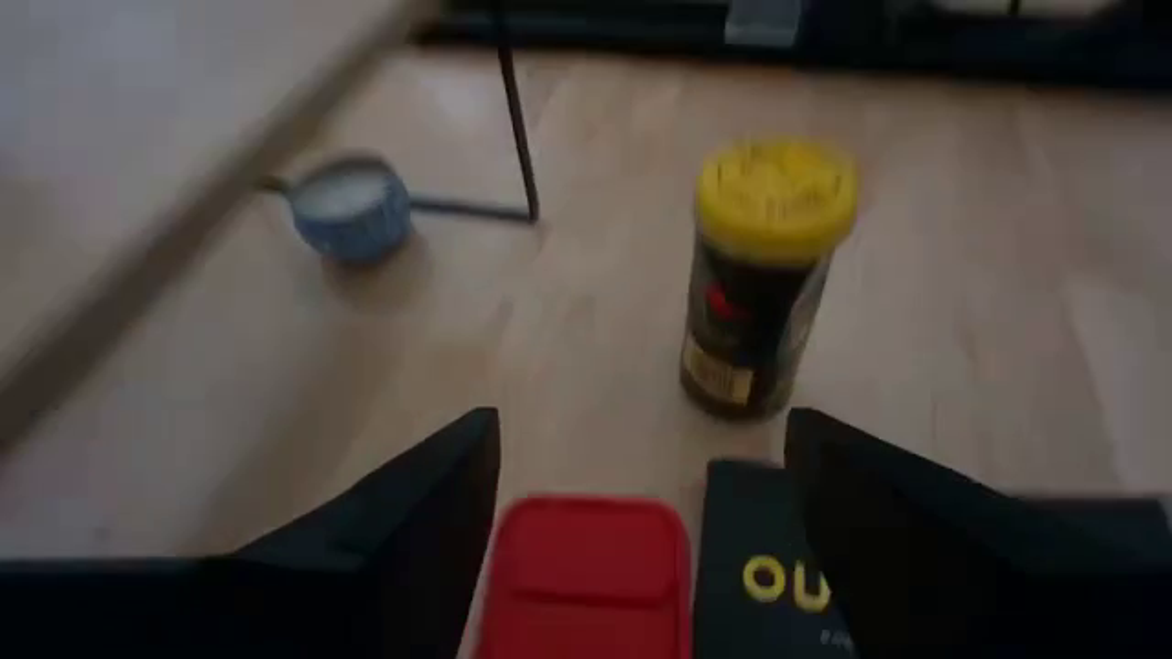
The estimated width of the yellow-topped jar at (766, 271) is 4.3 centimeters.
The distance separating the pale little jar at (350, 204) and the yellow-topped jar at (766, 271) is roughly 22.3 centimeters.
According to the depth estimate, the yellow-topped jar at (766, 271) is 18.0 centimeters from the camera.
